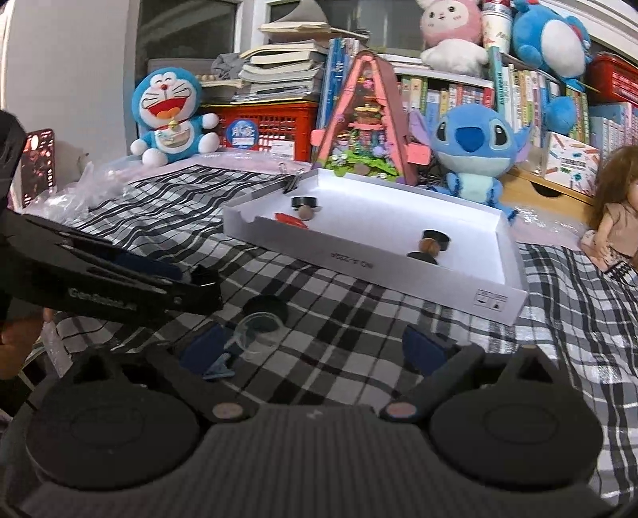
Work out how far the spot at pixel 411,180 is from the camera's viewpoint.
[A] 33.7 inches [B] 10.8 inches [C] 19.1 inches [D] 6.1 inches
C
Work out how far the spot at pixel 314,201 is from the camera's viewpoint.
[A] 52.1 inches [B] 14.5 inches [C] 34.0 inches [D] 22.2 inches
B
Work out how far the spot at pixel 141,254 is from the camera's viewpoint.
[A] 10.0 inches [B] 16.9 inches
A
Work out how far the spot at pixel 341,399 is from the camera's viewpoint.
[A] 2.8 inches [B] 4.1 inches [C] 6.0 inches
C
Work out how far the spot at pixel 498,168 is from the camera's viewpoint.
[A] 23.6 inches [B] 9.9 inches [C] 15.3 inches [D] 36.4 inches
C
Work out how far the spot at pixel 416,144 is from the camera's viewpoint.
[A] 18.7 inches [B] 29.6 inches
A
